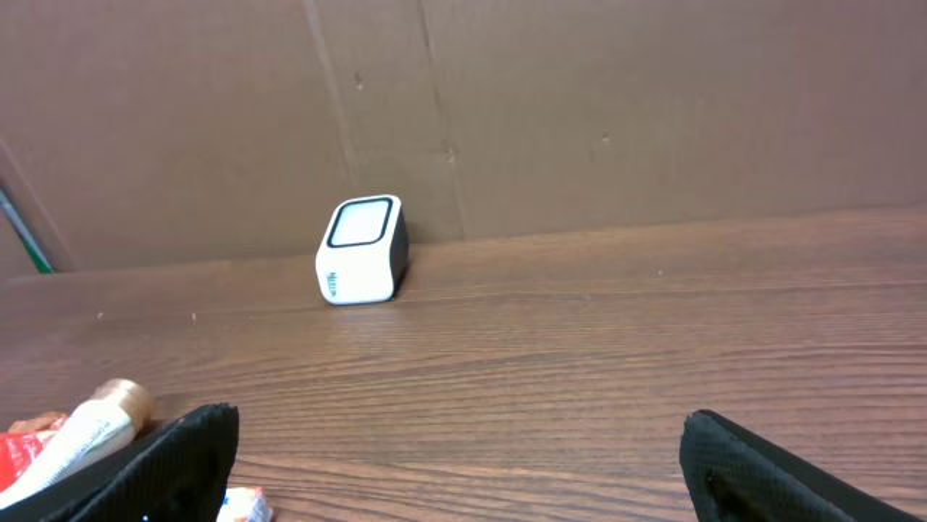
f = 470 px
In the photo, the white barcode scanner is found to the left of the gripper.
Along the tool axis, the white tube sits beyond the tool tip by 19.8 centimetres.
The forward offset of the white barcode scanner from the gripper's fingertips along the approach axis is 39.9 centimetres.
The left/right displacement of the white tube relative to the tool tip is 27.3 centimetres to the left.
